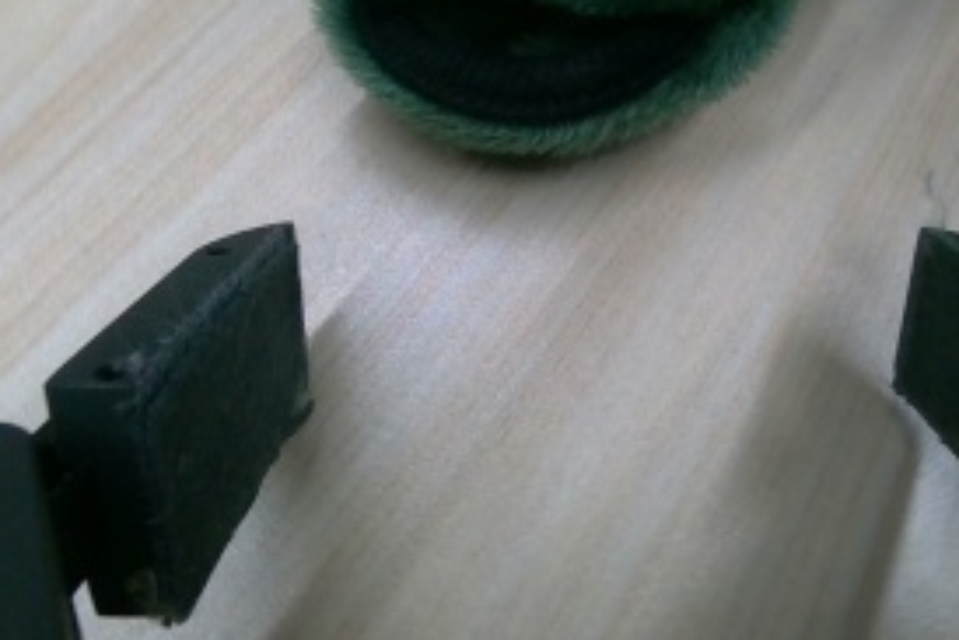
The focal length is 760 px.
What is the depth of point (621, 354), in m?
0.11
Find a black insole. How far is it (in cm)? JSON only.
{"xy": [519, 61], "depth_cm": 10.8}
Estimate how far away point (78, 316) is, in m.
0.11
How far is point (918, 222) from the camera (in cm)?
11.7
